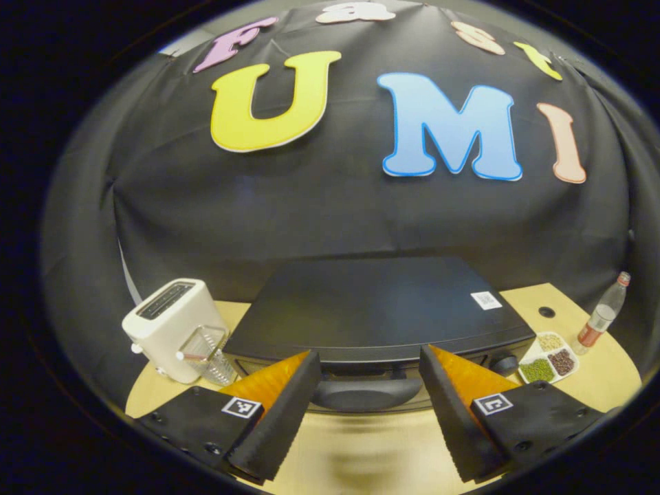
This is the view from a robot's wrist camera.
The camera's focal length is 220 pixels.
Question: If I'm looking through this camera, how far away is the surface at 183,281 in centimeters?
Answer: about 44.3cm

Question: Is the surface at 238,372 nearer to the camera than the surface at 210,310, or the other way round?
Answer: the surface at 238,372

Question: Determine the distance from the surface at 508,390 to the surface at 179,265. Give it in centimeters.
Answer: about 81.1cm

